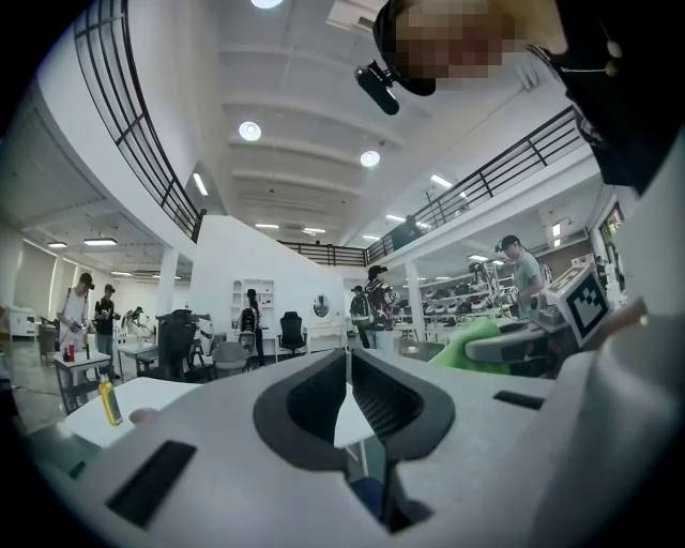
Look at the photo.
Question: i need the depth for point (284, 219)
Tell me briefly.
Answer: Seen from the camera, point (284, 219) lies at a depth of 5.58 m.

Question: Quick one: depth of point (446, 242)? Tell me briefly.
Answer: Point (446, 242) has a depth from the camera of 3.20 m.

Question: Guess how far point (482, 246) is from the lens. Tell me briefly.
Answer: Seen from the camera, point (482, 246) lies at a depth of 3.22 m.

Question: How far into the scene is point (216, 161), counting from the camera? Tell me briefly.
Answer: The camera is separated from point (216, 161) by 3.06 m.

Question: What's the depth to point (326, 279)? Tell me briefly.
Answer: From the lens, point (326, 279) is about 4.05 m away.

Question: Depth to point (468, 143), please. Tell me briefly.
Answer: The camera is separated from point (468, 143) by 2.85 m.

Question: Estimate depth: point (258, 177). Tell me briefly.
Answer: From the viewpoint of this photo, point (258, 177) is 4.37 m away.

